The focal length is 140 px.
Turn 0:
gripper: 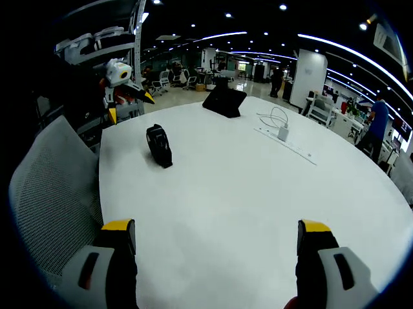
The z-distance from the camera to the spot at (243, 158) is 38 centimetres.
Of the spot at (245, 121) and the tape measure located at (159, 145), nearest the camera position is the tape measure located at (159, 145).
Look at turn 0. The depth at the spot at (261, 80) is 524 centimetres.
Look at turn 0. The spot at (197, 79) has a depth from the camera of 468 centimetres.
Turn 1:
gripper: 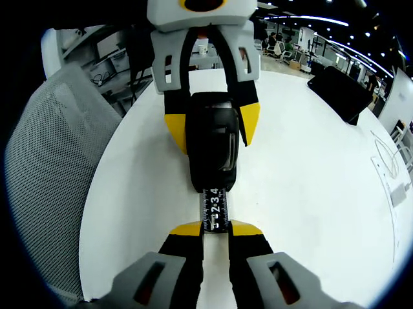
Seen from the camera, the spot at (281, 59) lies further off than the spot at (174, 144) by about 315 centimetres.
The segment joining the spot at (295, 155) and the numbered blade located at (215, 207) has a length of 14 centimetres.
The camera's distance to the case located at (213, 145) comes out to 10 centimetres.
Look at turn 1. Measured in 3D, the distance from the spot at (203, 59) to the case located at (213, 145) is 94 centimetres.
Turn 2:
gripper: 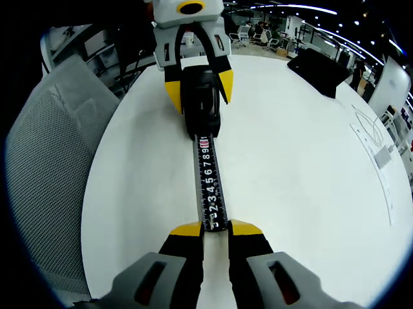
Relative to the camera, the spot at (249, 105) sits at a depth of 23 centimetres.
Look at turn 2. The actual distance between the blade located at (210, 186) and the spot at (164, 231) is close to 7 centimetres.
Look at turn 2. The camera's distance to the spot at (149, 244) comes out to 11 centimetres.
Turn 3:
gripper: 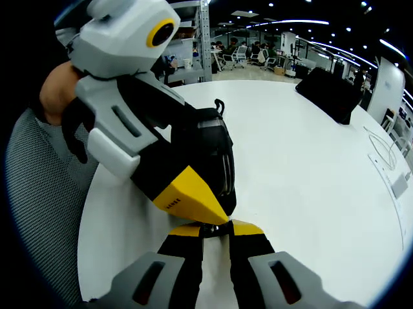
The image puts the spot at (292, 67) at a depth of 321 centimetres.
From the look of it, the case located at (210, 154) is 9 centimetres from the camera.
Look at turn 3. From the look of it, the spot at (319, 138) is 20 centimetres from the camera.
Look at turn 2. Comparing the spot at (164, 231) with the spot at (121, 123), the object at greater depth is the spot at (121, 123).
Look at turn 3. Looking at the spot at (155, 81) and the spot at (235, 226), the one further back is the spot at (155, 81).
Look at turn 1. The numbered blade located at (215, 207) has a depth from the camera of 12 centimetres.
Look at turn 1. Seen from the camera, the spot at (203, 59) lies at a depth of 78 centimetres.
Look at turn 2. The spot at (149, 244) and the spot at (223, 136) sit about 16 centimetres from each other.
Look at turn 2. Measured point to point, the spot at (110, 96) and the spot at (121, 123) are 12 centimetres apart.
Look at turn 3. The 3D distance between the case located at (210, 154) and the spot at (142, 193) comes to 11 centimetres.
